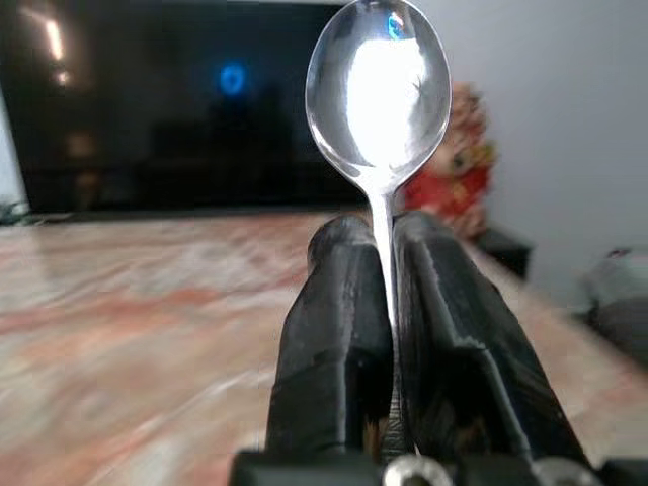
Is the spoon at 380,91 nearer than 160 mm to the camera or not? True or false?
true
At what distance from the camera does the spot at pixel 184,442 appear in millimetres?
about 280 mm
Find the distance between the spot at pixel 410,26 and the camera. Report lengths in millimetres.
about 111 mm
